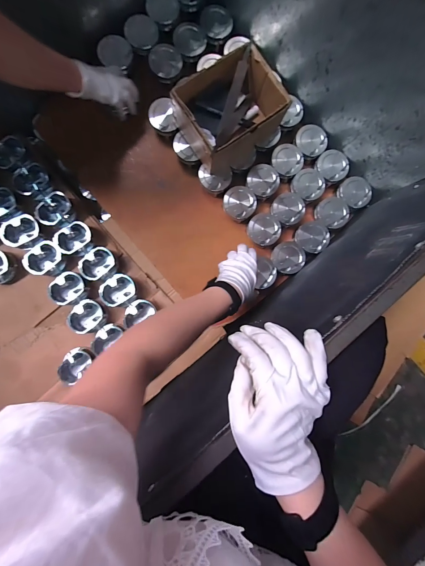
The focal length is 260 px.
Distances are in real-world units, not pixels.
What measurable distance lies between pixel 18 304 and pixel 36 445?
1.855 ft

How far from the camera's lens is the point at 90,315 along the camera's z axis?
61.0 cm

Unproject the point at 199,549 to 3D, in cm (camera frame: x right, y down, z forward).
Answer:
(-1.0, 20.2, 19.9)

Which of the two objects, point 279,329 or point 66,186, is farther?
point 66,186

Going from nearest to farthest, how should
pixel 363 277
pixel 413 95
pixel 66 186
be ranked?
pixel 363 277 → pixel 413 95 → pixel 66 186

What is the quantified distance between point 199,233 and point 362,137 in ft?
1.33

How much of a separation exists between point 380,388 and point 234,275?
0.91 metres

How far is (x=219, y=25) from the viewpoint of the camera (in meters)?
0.59

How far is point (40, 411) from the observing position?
0.603ft

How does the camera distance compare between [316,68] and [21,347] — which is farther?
[21,347]

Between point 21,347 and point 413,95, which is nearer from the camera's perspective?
point 413,95

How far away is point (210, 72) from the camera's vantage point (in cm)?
52.0

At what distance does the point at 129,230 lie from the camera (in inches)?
24.88

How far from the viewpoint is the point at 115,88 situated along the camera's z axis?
524mm

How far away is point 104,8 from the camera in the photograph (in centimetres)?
53.8

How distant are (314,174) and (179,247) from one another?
0.36m

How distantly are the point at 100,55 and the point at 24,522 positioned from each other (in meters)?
0.78

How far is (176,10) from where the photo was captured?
23.13 inches

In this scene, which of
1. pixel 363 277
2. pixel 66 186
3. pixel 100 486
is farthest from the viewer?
pixel 66 186

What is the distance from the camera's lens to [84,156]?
0.62 m

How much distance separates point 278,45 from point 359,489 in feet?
4.71

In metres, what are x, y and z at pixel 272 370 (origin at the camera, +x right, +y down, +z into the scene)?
(0.059, 0.087, 0.258)

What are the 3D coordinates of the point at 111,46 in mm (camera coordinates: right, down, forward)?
(-221, -518, 575)
